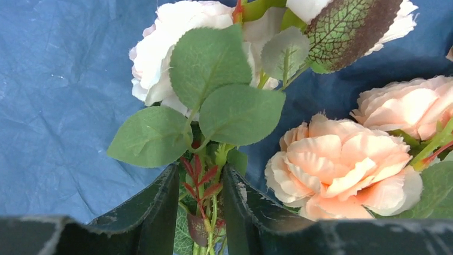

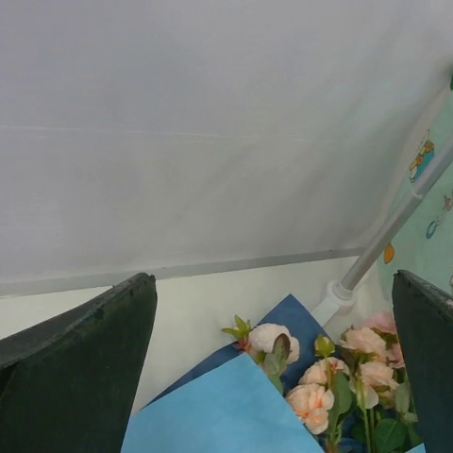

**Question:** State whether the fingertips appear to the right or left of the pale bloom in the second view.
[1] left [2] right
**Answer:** 1

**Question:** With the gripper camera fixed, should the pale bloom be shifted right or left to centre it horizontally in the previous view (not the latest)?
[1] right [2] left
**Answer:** 2

